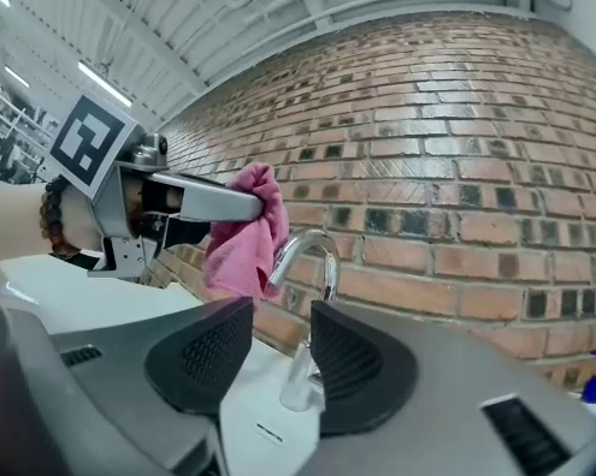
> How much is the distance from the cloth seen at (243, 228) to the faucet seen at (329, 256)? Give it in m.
0.129
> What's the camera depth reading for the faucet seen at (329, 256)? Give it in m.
0.246
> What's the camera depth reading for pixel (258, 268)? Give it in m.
0.159
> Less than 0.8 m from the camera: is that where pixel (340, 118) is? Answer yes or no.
yes
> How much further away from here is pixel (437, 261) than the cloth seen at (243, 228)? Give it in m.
0.108
